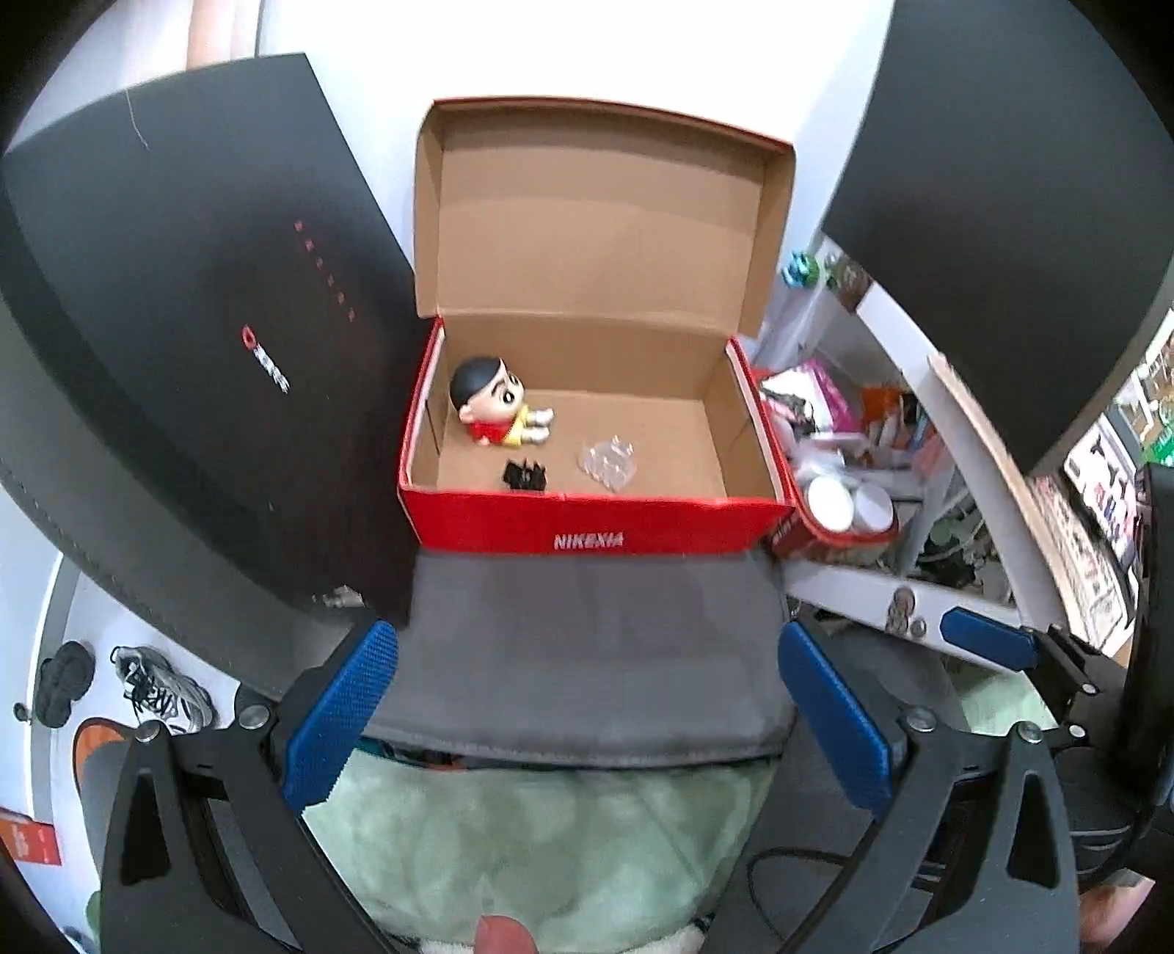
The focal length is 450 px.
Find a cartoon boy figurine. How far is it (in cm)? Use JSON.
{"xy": [486, 395], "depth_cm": 40.2}
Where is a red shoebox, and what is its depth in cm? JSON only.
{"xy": [601, 246], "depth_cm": 38.3}
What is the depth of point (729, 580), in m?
0.41
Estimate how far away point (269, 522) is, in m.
0.20
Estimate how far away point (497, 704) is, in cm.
31.6
